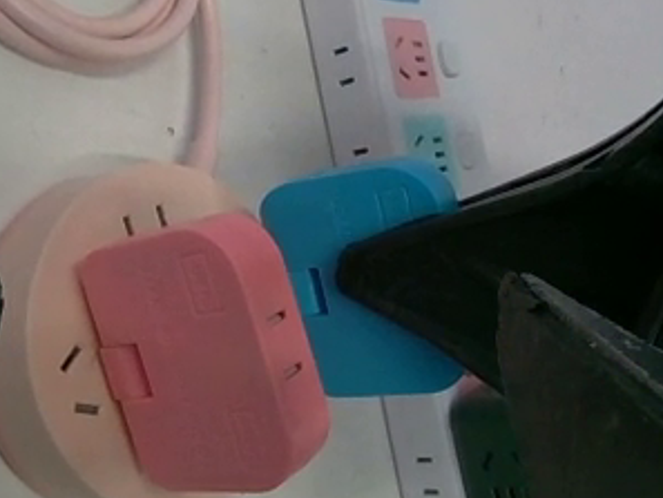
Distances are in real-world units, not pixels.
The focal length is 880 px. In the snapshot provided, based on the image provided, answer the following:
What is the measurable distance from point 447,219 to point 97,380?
0.322ft

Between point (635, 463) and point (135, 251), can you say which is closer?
point (635, 463)

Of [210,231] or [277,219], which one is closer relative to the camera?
[210,231]

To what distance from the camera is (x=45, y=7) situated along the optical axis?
253 mm

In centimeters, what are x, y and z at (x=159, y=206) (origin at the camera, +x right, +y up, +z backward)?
(-5.0, 1.2, -25.0)

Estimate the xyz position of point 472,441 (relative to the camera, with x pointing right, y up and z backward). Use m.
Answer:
(0.053, -0.073, -0.343)

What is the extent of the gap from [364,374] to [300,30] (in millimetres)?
166

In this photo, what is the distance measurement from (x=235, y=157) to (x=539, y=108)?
0.270 meters

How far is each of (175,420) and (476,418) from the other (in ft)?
0.529

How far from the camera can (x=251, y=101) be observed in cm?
32.9

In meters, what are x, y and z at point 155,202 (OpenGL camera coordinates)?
(-0.051, 0.014, -0.249)

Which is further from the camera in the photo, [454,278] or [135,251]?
[454,278]

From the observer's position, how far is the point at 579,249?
0.209m

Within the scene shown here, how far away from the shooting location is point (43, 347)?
21.3cm

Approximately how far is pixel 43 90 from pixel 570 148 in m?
0.381

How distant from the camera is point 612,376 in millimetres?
101

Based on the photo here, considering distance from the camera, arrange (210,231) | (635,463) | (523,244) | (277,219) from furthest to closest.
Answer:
1. (277,219)
2. (523,244)
3. (210,231)
4. (635,463)

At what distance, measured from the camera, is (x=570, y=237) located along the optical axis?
0.209m

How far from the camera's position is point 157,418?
216 millimetres

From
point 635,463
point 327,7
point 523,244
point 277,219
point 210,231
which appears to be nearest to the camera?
point 635,463

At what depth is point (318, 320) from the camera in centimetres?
25.4

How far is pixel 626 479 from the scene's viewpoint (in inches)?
3.83

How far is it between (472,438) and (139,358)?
16.8cm
